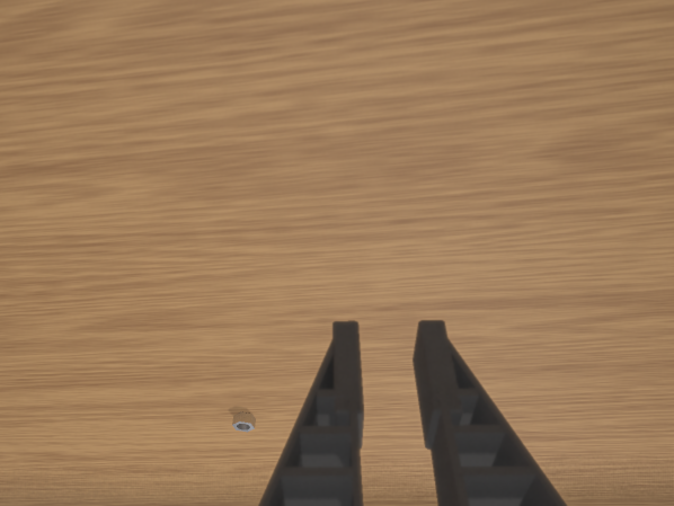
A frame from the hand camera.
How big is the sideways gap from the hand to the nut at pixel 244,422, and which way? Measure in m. Should be 0.063 m to the left.
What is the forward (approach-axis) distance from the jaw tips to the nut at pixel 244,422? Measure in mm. 98 mm ahead.
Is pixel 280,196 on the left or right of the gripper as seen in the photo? Looks like left.
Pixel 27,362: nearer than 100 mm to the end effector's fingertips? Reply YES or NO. NO.
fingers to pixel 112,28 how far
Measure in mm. Around 133 mm, I'd say.
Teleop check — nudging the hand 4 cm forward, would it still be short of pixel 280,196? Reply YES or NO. YES.
